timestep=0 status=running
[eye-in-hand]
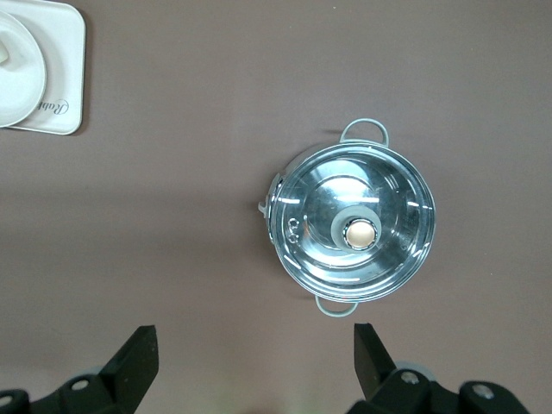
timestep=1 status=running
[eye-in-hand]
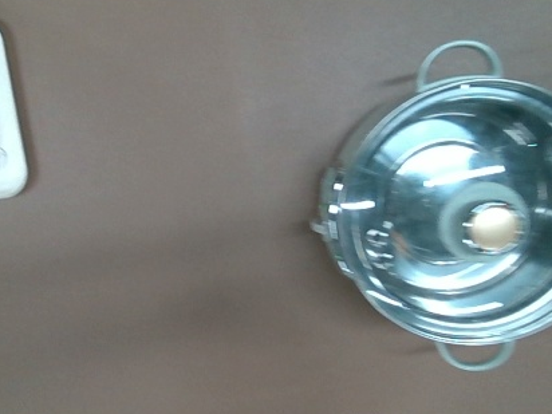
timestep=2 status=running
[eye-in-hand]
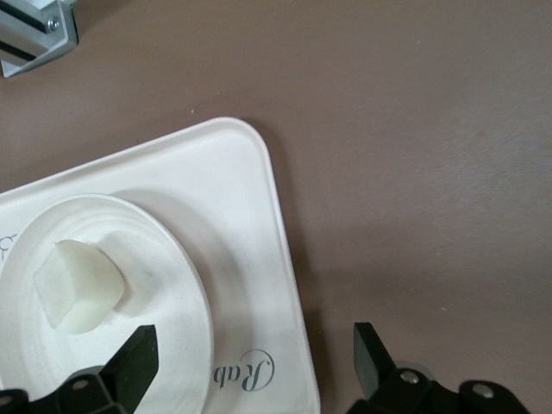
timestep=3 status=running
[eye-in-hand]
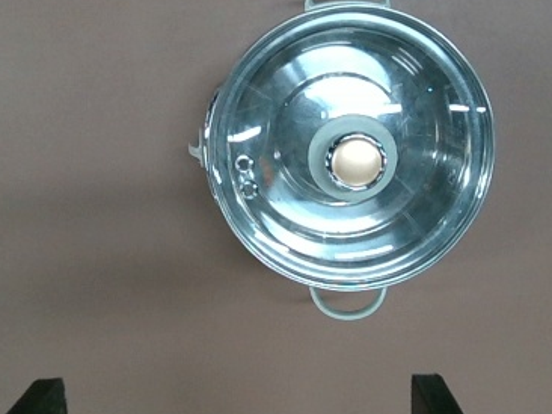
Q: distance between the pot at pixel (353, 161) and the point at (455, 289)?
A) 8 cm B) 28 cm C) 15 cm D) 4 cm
B
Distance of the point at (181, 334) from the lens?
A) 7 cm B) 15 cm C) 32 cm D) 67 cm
D
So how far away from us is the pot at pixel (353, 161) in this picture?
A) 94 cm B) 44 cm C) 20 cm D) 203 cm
B
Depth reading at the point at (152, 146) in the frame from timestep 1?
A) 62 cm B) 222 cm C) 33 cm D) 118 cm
A
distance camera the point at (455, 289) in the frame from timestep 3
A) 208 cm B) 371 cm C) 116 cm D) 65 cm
D
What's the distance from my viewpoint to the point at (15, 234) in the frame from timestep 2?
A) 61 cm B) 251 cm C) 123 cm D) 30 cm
D
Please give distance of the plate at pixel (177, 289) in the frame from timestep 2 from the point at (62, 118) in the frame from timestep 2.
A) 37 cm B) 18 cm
B
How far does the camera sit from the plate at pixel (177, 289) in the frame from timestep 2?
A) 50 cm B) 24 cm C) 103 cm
B
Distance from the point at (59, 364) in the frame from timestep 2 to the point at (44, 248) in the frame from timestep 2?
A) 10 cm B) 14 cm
A
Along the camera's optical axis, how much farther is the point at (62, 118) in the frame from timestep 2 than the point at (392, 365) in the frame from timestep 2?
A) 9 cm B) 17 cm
B
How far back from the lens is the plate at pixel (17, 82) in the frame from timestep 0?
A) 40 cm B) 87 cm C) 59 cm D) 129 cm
C
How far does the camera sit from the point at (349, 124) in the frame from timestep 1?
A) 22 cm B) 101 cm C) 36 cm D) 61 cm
D
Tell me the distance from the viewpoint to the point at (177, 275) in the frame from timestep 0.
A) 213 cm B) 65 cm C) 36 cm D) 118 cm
B
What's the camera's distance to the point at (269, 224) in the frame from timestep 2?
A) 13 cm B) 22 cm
B
